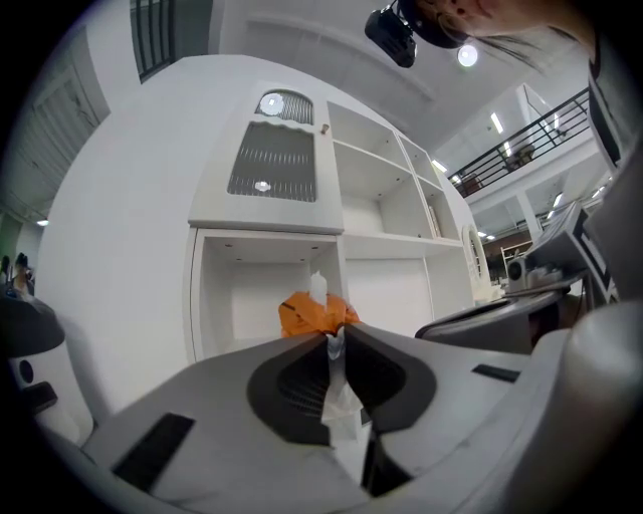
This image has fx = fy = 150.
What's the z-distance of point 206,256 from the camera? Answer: Its depth is about 21.2 centimeters.
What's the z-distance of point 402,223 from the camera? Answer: Its depth is about 54.4 centimeters.
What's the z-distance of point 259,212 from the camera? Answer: Its depth is about 23.3 centimeters.
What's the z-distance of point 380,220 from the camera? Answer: Its depth is about 62.9 centimeters.
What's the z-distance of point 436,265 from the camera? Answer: Its depth is about 65.5 centimeters.
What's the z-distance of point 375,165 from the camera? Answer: Its depth is about 45.4 centimeters.
